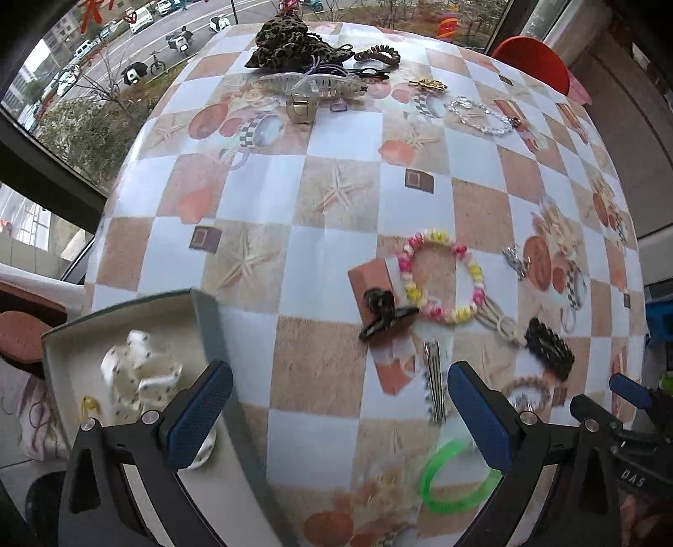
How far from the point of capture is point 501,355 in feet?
0.577

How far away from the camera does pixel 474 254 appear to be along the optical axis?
0.620 ft

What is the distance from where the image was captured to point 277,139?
0.199m

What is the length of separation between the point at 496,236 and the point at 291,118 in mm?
214

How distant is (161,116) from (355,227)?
270mm

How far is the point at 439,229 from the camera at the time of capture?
191 millimetres

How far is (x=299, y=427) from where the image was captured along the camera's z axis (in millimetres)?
162

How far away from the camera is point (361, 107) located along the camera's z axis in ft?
0.690

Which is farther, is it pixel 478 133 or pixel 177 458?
pixel 478 133

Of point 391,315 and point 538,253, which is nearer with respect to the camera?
point 391,315

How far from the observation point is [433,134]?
208mm

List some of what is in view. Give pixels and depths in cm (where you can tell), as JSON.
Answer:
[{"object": "silver hair clip", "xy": [433, 387], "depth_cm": 17.0}, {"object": "red chair", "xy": [530, 63]}, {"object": "crystal chain", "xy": [480, 114]}, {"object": "pink-and-yellow bead bracelet", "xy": [442, 278]}, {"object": "green bangle", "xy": [454, 476]}, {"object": "white spotted scrunchie", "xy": [135, 375], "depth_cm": 12.1}]

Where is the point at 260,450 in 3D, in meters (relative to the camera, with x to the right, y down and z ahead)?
(-0.058, 0.120, 0.157)

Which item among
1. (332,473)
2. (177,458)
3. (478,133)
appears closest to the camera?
(177,458)

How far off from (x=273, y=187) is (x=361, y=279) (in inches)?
3.97

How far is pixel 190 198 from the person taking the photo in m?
0.184

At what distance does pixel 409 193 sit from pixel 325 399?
169mm

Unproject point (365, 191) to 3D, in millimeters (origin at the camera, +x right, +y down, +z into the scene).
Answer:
(21, -75, 193)
